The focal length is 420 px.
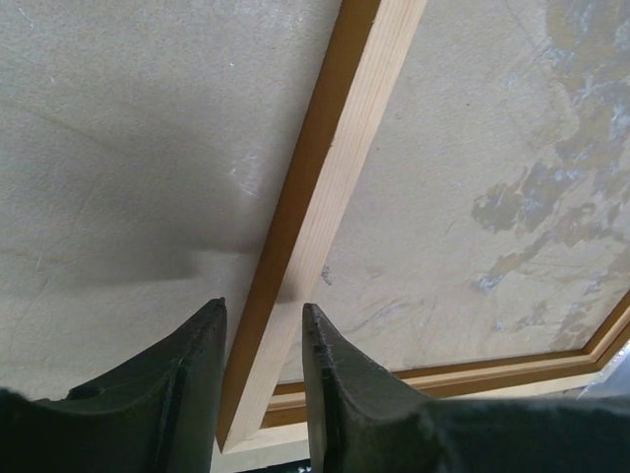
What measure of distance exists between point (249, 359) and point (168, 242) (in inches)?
2.30

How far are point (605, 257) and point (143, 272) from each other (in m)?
0.29

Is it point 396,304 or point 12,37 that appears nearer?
point 12,37

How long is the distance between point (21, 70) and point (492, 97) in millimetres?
163

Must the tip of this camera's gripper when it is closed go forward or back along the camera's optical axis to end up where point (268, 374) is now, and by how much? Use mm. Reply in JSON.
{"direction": "forward", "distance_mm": 27}

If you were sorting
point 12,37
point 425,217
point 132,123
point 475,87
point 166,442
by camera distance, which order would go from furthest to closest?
point 425,217
point 475,87
point 132,123
point 12,37
point 166,442

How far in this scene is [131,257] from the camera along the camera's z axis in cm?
14.1

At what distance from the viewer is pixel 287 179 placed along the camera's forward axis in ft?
0.49

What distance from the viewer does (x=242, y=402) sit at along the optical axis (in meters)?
0.18

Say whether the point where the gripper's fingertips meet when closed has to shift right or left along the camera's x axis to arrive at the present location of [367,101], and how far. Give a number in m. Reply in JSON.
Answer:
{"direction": "right", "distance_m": 0.034}

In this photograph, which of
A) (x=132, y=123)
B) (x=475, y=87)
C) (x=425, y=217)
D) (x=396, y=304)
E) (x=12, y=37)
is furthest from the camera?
(x=396, y=304)

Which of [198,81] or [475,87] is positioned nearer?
[198,81]

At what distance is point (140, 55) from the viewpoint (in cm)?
11.2

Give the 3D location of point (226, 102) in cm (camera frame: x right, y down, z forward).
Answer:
(-2.7, -4.1, 12.9)

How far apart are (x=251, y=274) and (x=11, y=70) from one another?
0.333 feet

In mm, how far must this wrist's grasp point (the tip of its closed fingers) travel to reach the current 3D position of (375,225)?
64

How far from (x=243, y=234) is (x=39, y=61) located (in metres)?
0.08

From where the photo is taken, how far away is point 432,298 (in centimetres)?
23.0

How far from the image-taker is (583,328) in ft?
1.11

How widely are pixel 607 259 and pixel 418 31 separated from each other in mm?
235

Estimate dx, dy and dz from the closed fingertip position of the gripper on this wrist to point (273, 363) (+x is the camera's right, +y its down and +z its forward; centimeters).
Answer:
(0.1, 2.6, 2.5)

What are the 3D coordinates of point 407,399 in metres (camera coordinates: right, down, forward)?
(0.015, 0.026, 0.069)

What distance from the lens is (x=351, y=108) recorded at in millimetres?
128

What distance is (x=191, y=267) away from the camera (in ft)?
0.50

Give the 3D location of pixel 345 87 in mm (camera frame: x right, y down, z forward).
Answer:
(9, -44, 126)

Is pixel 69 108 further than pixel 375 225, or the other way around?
pixel 375 225

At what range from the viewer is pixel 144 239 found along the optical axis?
13.9 cm
